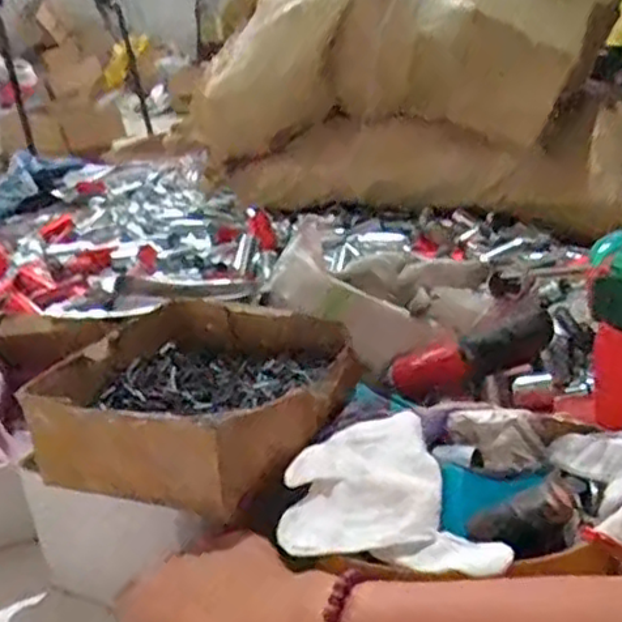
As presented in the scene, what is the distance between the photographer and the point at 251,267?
1062 mm

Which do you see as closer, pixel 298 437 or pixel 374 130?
pixel 298 437

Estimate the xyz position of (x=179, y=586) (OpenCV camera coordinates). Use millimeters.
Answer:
(-67, 140, 411)

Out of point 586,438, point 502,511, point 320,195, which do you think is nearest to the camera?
point 502,511

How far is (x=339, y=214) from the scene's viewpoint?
3.759 feet

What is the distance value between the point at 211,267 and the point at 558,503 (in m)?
0.711

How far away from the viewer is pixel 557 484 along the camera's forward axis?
0.406m

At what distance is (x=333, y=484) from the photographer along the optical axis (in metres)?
0.442

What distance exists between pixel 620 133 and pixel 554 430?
0.696m

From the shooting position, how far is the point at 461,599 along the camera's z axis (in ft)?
1.121

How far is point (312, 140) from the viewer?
4.070 ft

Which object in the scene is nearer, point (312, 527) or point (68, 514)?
point (312, 527)

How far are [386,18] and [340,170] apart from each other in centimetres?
25.9

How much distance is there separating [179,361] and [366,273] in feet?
0.611

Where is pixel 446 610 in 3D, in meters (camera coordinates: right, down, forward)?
(0.058, 0.129, 0.340)

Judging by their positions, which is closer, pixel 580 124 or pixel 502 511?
pixel 502 511

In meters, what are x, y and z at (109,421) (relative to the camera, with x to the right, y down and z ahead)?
(-0.113, 0.062, 0.459)

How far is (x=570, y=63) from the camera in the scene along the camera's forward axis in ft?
3.229

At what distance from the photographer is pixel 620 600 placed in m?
0.318

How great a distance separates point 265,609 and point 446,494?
0.114 m

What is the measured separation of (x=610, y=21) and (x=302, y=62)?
1.474 ft

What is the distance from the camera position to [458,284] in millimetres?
684

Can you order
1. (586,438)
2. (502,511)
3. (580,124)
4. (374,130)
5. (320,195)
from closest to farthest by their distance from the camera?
(502,511), (586,438), (580,124), (374,130), (320,195)
